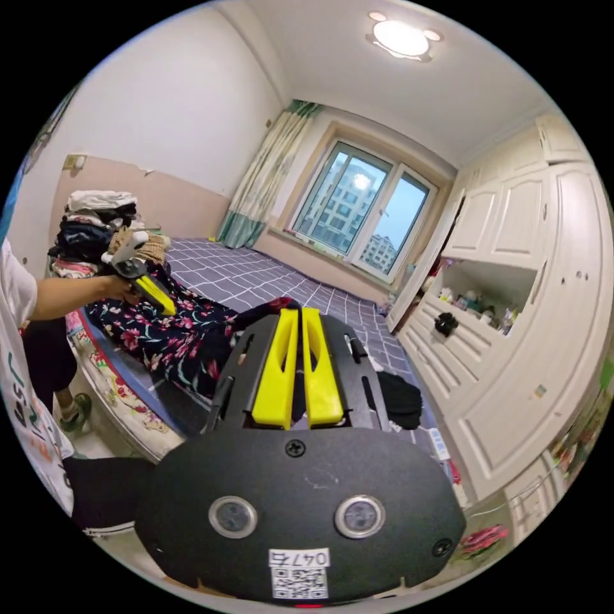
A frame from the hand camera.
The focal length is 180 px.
So how far away from us is the spot at pixel 391,261 in this picture? (Unit: feet)
~7.9 feet

Identify whichever of the spot at pixel 453,231 and the spot at pixel 309,155 lies farther from the camera.
the spot at pixel 309,155

Between the spot at pixel 453,231 and the spot at pixel 446,280, how far is it? (Unit: feet)
~1.7 feet

How much more remote from the camera is the spot at pixel 286,197 than the spot at pixel 448,226? (Unit: feet)
~2.5 feet

distance camera the spot at pixel 446,280
(Unit: feet)
~4.8 feet

Find the distance between the spot at pixel 417,258 and the camera. (Unit: feet)
~6.9 feet

